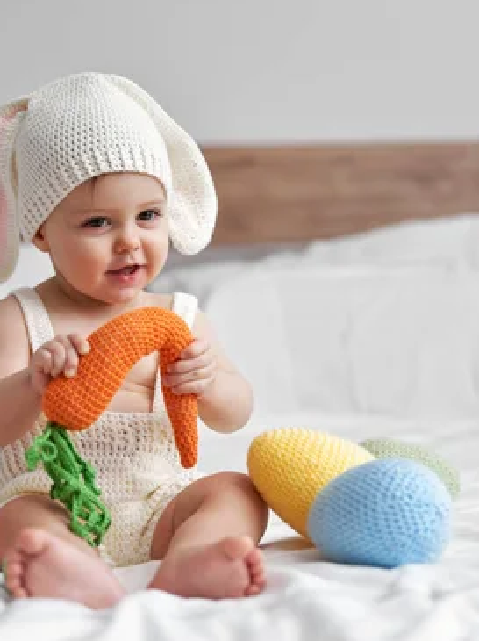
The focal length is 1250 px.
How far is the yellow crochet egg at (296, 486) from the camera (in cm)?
122.3
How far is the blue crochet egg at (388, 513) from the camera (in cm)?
110.3
